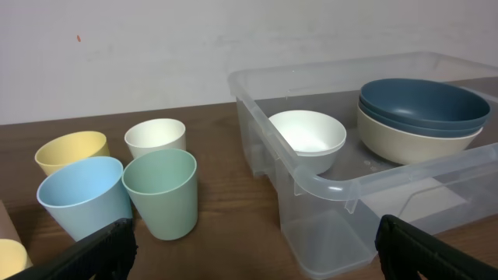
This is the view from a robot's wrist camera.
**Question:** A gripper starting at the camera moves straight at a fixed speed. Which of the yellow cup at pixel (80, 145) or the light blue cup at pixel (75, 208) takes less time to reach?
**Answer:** the light blue cup

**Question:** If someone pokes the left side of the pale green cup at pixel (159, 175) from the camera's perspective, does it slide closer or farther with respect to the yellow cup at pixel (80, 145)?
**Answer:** farther

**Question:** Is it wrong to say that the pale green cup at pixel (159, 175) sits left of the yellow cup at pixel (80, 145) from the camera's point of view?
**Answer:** yes

